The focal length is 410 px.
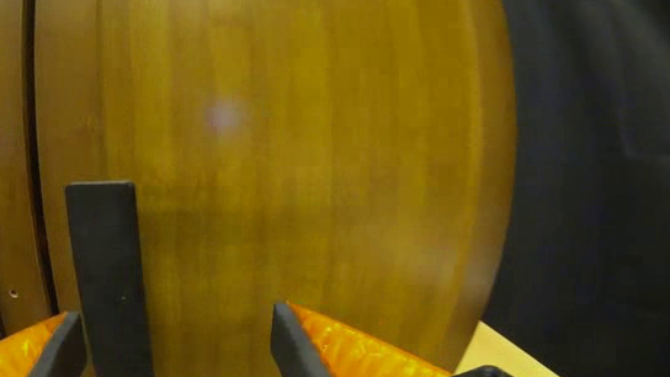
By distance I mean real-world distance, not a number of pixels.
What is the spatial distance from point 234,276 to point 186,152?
3.28 inches

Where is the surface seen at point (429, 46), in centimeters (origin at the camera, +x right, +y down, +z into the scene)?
(6.2, -8.9, 21.7)

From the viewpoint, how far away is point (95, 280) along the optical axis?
0.497 feet

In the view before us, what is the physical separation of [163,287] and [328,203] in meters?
0.105

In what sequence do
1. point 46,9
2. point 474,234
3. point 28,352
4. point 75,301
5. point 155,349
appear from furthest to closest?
point 474,234 → point 155,349 → point 75,301 → point 46,9 → point 28,352

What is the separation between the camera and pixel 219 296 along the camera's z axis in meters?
0.210

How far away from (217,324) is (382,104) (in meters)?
0.169

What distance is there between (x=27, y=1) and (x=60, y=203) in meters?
0.131

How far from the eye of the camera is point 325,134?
0.207 meters

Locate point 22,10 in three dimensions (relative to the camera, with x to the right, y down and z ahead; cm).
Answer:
(-15.4, -10.7, 13.6)

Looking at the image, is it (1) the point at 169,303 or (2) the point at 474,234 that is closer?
(1) the point at 169,303

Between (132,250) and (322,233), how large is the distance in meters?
0.103

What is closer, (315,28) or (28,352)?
(28,352)

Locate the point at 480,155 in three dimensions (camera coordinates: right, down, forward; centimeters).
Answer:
(9.7, -2.0, 24.3)

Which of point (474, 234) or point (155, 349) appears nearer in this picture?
point (155, 349)

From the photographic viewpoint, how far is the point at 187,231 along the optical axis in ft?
0.639

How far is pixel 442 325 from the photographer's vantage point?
0.274 meters

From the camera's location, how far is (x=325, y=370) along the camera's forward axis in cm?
10.7

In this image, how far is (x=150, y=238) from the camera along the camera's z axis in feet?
0.620

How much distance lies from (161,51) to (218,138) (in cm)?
5.8

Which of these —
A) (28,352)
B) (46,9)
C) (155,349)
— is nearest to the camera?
(28,352)

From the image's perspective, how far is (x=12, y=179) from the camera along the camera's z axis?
155mm

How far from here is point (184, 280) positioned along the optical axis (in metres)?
0.201
